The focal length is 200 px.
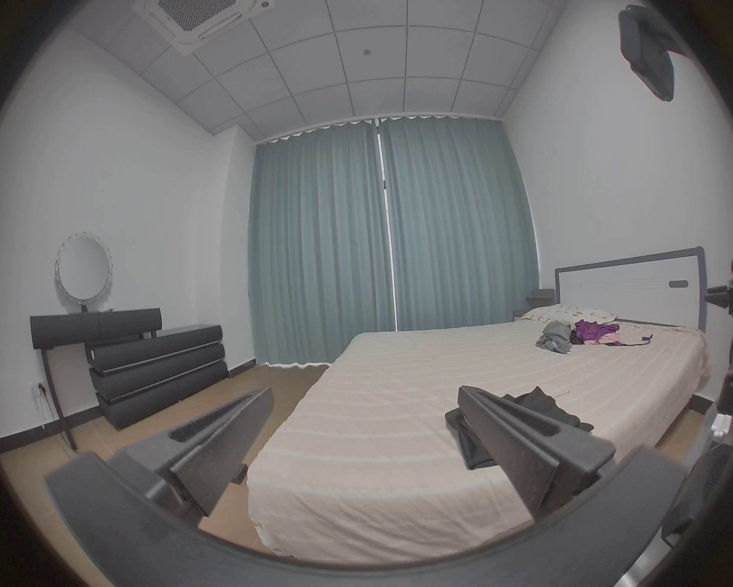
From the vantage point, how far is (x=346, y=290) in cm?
200.6

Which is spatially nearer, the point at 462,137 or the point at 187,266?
the point at 187,266

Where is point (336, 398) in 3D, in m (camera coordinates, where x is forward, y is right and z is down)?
(0.591, -0.094, 0.336)

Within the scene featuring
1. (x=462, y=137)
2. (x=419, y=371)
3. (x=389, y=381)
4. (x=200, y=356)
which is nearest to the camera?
(x=389, y=381)

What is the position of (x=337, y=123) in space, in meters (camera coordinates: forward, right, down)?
(2.039, -0.364, -2.130)

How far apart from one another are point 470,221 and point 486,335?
1256 millimetres

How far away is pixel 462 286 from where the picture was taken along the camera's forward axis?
189.5 cm

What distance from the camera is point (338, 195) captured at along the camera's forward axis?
6.660ft

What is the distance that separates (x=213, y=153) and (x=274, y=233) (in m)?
1.336

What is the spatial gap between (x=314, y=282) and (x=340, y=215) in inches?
29.73

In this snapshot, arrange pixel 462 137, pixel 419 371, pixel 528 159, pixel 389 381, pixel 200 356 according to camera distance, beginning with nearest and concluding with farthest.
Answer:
1. pixel 389 381
2. pixel 419 371
3. pixel 200 356
4. pixel 528 159
5. pixel 462 137

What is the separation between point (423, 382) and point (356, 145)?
247.1 centimetres

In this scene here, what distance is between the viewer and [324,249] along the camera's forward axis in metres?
2.037

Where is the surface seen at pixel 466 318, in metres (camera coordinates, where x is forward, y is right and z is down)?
(1.890, 1.008, 0.246)

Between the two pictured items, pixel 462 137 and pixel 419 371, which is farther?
pixel 462 137

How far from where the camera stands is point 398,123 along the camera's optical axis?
1977mm

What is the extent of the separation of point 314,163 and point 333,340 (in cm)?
202.5

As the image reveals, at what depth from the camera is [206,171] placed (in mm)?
1735

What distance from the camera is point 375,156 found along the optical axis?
1.992 m

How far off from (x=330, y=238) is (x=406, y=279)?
0.895m

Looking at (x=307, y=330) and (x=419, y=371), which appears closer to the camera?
(x=419, y=371)

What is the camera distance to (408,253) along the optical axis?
1.949 meters

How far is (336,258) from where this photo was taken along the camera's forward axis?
6.630 ft
